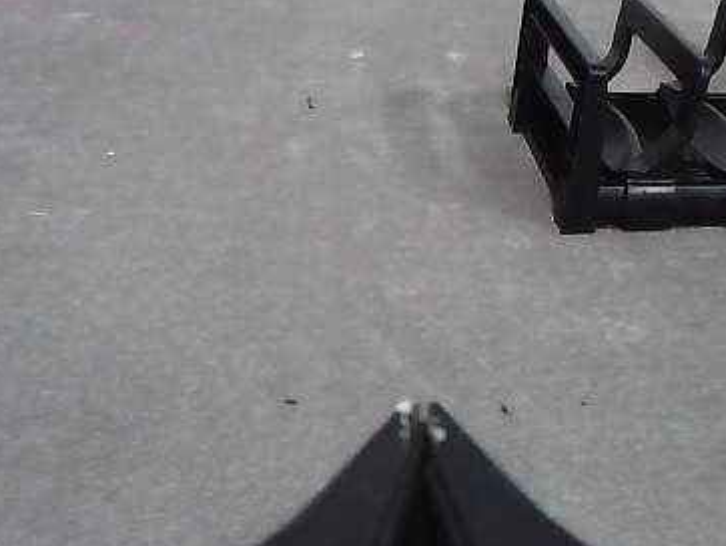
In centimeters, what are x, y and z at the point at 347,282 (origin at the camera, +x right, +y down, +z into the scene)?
(-0.6, 0.4, 36.7)

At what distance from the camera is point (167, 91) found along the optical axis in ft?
1.680

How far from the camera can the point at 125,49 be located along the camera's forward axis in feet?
1.829

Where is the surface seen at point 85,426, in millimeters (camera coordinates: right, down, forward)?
(-88, 49, 297)

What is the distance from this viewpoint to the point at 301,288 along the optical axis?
0.362m

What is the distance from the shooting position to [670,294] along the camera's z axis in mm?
367

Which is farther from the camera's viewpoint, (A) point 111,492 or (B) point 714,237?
(B) point 714,237

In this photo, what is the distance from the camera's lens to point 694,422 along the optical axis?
12.04 inches

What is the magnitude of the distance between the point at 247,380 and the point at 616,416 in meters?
0.127

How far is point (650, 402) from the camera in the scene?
31.3 cm

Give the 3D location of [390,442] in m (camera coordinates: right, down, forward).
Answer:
(0.003, 0.021, 0.116)

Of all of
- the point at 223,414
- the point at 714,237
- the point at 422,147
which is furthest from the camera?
the point at 422,147

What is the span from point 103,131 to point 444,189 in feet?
0.575

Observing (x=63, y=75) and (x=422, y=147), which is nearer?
(x=422, y=147)

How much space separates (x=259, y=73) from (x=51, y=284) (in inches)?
8.77

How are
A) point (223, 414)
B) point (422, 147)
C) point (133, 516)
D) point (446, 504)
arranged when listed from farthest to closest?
point (422, 147) → point (223, 414) → point (133, 516) → point (446, 504)

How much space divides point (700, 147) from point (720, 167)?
0.073ft

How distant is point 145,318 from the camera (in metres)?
0.343

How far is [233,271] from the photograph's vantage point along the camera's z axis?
1.213 feet

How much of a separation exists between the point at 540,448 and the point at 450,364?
4.9cm

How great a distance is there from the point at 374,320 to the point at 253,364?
50 mm

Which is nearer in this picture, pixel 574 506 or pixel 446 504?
pixel 446 504

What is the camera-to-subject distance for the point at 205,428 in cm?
29.8
